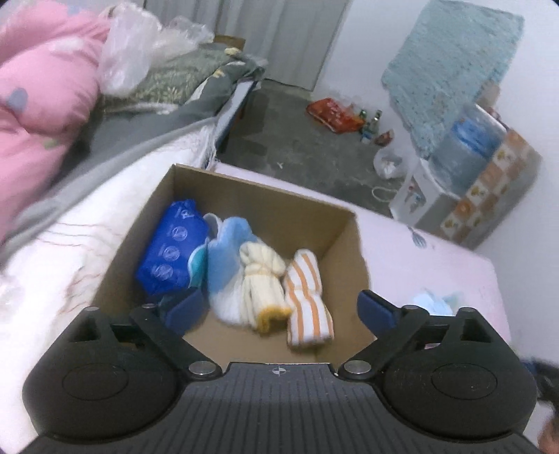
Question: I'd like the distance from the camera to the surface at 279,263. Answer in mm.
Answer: 309mm

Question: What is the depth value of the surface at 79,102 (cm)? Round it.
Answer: 30cm

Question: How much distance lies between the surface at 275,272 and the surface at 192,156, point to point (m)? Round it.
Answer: 0.23m

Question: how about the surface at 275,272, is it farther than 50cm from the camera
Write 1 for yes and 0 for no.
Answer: 0

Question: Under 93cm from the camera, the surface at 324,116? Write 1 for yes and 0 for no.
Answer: 0

